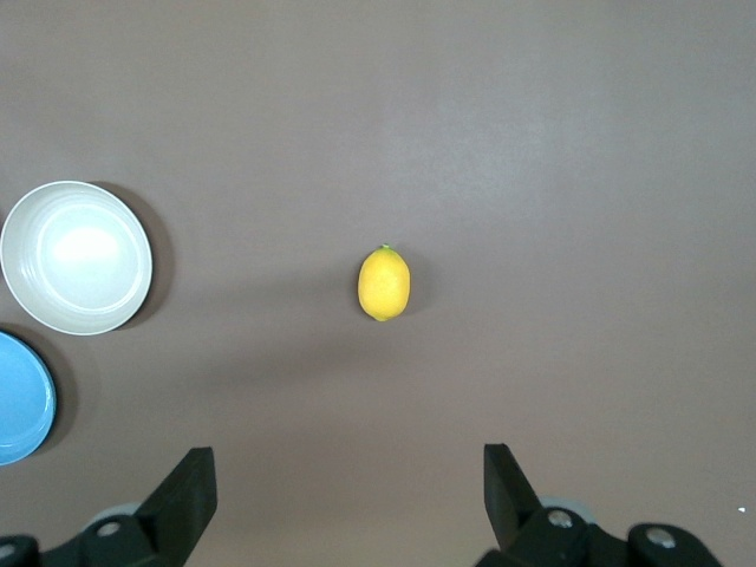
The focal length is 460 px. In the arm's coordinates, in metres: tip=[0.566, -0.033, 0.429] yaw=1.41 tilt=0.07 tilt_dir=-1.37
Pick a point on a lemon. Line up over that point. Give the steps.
Lemon: at (384, 272)
Spot straight below the gripper: (389, 291)
Error right in the picture ≈ -0.006 m
Error up in the picture ≈ 0.022 m
Picture right, in the arm's axes = (cos(yaw), sin(yaw)) = (cos(1.41), sin(1.41)) = (0.160, 0.987)
Picture up, in the arm's axes = (-sin(yaw), cos(yaw)) = (-0.987, 0.160)
Move = error right × picture right + error up × picture up = -0.006 × (0.160, 0.987) + 0.022 × (-0.987, 0.160) = (-0.023, -0.002) m
New position = tip + move = (0.566, -0.033) + (-0.023, -0.002) = (0.543, -0.035) m
Length of the move = √((-0.023)² + (-0.002)²) = 0.023 m
Lined up before the move (within 0.02 m)? 0.023 ≥ 0.02, so no
